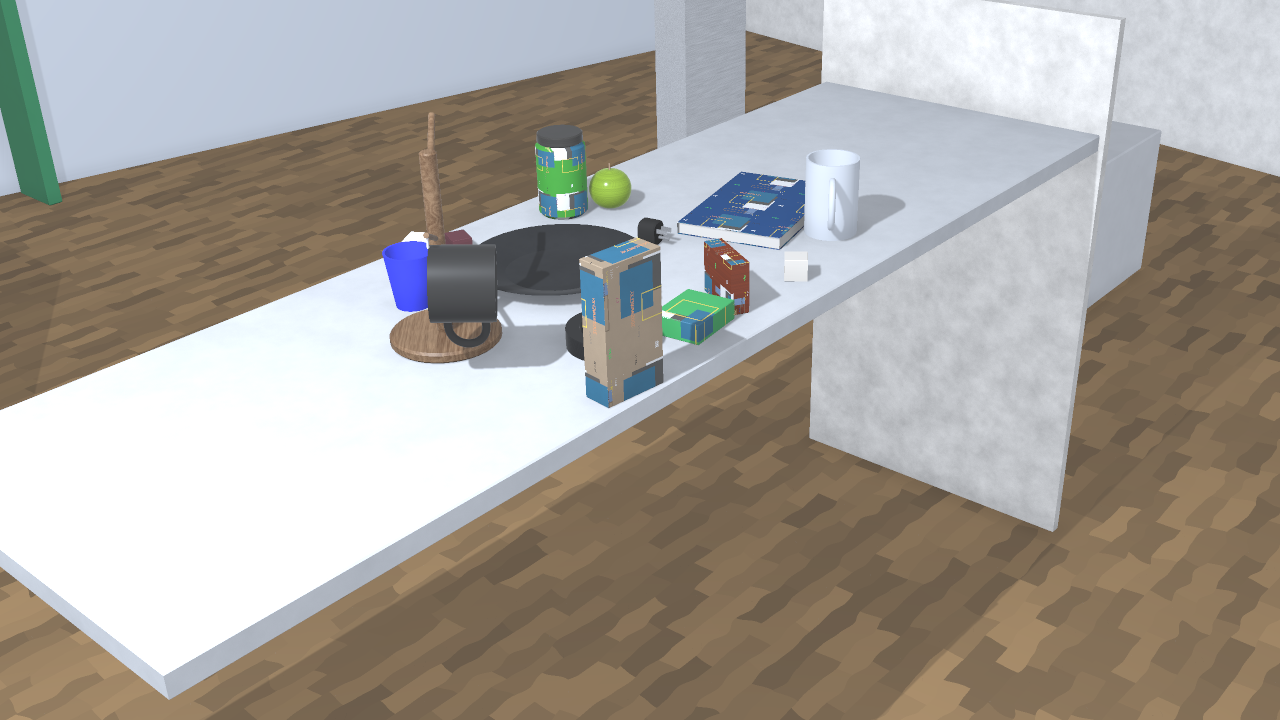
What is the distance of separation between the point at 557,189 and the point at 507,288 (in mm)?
283

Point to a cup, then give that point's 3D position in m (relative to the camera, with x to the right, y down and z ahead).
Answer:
[408, 274], at (-0.297, -0.110, 1.763)

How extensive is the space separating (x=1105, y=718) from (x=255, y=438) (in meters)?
1.481

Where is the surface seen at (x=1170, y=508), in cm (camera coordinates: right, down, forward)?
(107.4, 30.1, 278.3)

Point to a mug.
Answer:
(831, 194)

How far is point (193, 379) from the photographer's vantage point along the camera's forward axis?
1.642 m

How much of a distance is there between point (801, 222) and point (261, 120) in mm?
3556

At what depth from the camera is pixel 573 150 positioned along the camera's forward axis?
79.64 inches

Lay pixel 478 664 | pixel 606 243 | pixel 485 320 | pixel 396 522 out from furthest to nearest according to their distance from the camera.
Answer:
pixel 478 664 → pixel 606 243 → pixel 485 320 → pixel 396 522

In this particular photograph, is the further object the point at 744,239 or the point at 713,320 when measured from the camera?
the point at 744,239

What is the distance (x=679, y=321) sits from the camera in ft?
5.533

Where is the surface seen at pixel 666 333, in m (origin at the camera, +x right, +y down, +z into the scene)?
(0.033, -0.033, 1.706)

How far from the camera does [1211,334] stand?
3468 millimetres

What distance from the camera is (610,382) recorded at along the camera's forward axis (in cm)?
153.9

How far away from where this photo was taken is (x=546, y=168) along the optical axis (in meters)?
2.034

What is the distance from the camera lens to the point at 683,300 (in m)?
1.738

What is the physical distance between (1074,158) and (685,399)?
120.7 centimetres

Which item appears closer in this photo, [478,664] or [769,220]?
[769,220]

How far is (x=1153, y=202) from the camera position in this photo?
14.062ft
